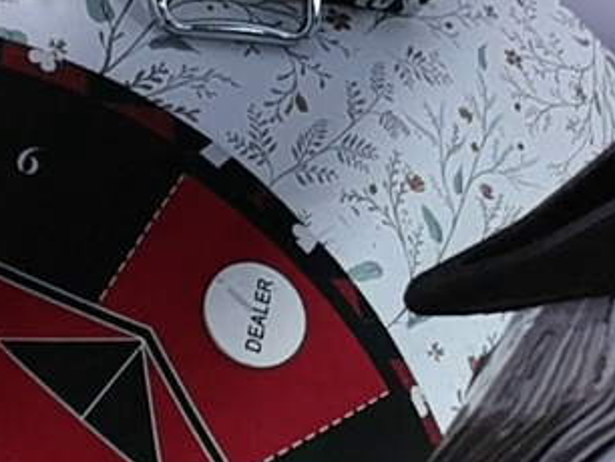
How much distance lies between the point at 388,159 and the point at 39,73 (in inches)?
7.66

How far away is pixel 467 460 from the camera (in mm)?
96

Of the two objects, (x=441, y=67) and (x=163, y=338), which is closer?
(x=163, y=338)

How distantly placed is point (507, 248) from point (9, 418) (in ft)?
0.61

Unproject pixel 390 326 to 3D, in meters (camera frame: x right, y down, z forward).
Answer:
(0.041, 0.047, 0.335)

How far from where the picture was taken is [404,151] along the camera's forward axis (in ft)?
1.29

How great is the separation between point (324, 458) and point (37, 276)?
0.14 metres

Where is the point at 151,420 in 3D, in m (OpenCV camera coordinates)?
(-0.062, 0.074, 0.258)

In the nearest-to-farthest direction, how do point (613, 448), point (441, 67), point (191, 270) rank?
point (613, 448), point (191, 270), point (441, 67)

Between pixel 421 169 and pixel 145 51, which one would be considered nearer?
pixel 145 51

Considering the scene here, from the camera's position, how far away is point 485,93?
1.498 feet

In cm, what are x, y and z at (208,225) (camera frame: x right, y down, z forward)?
(-4.5, -0.2, 30.6)

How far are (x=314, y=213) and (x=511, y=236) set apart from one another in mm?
191

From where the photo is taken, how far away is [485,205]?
1.334 ft

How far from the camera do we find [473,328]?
0.36 metres

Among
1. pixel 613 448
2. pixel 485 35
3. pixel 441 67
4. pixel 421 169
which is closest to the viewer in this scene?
pixel 613 448

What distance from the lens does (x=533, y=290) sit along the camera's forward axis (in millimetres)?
132

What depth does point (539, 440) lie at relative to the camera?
91 mm

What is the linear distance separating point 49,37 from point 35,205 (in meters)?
0.09

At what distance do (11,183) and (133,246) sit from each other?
58mm

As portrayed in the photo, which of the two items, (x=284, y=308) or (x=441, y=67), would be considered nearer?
(x=284, y=308)

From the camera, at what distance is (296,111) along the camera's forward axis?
364 mm

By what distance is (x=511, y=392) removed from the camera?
0.10m
